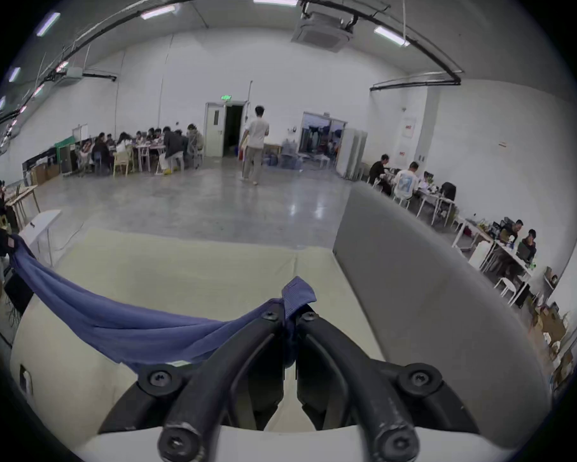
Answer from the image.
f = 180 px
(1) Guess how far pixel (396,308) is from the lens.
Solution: 0.56 m.
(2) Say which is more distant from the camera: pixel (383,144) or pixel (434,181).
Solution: Pixel (383,144).
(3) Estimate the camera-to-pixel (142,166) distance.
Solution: 3.87 m.
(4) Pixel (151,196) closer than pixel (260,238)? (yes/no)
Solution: No.
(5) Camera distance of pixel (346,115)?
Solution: 5.61 m.
